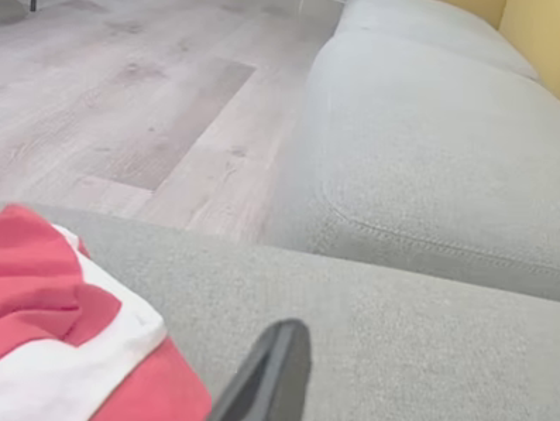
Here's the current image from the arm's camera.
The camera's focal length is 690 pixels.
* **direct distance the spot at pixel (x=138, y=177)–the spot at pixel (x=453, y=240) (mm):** 932
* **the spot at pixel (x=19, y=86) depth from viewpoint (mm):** 1815
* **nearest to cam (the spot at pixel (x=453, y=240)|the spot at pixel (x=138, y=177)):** spot at pixel (x=453, y=240)
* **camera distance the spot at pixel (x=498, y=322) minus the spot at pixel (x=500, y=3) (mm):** -2295
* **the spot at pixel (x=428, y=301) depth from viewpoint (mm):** 455
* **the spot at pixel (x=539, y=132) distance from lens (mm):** 1029
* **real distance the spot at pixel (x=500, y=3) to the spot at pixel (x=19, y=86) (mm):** 1821
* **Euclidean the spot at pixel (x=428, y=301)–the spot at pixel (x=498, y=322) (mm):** 50
